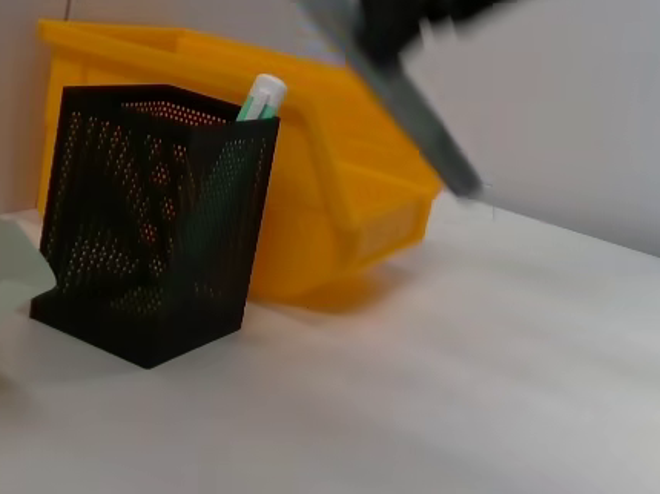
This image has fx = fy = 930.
What is the length of the pen holder at its widest or tallest, whichever is longer?
Approximately 0.138 meters.
how wide would u say the pen holder is
Somewhere near 0.098 meters.
How far is the white-and-green stick @ (260, 97) from the pen holder @ (157, 203)?
~0.073 meters
